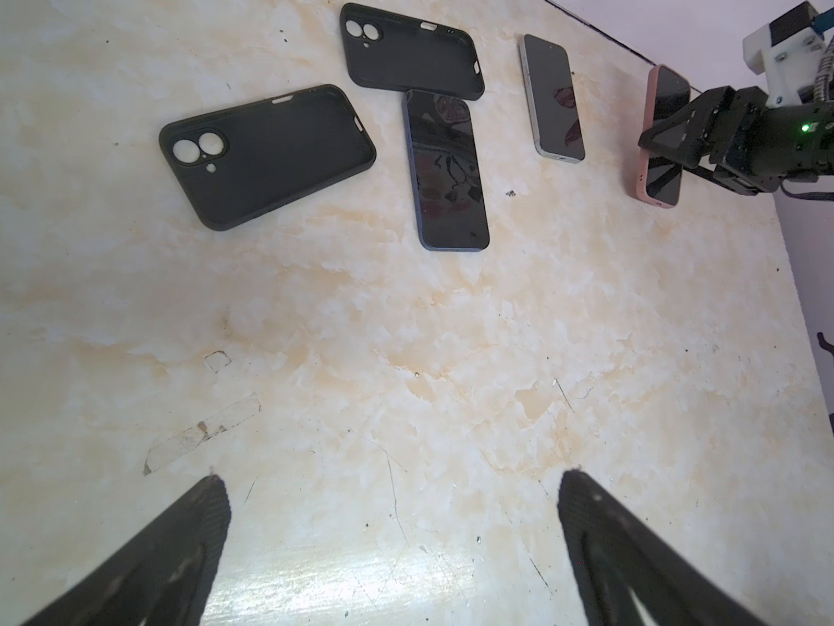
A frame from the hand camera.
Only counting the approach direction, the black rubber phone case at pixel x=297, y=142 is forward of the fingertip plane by 0.238 m.
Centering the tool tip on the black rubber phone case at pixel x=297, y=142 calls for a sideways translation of 0.071 m to the left.
